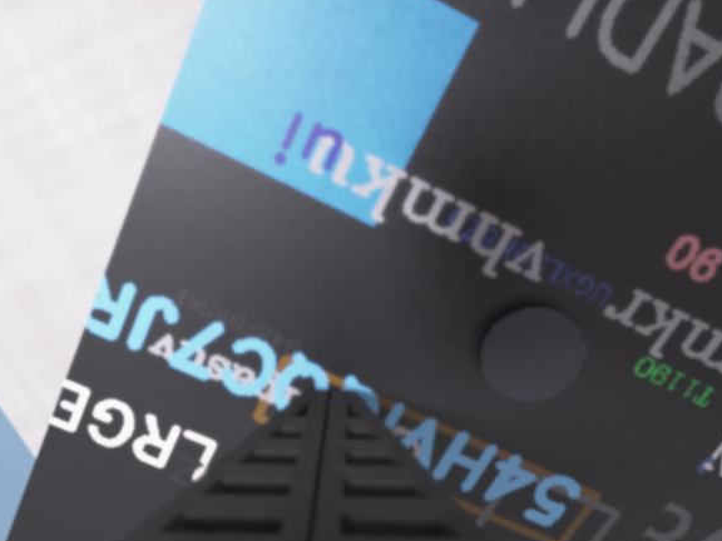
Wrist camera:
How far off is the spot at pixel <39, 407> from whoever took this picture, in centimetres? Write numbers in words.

twelve centimetres

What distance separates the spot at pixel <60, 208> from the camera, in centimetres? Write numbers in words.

ten centimetres

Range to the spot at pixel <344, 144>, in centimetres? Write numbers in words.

nine centimetres

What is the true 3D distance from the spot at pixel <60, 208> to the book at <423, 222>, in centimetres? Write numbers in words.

seven centimetres

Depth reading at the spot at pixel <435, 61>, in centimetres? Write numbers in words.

eight centimetres

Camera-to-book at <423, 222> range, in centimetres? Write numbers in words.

nine centimetres

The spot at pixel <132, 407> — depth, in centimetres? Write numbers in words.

ten centimetres

